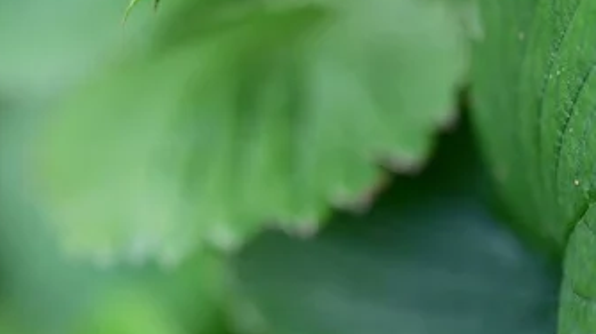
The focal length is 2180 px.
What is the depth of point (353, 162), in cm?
33.9
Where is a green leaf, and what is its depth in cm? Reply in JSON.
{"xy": [255, 114], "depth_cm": 35.5}
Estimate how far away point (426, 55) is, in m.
0.351
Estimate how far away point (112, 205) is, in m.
0.366
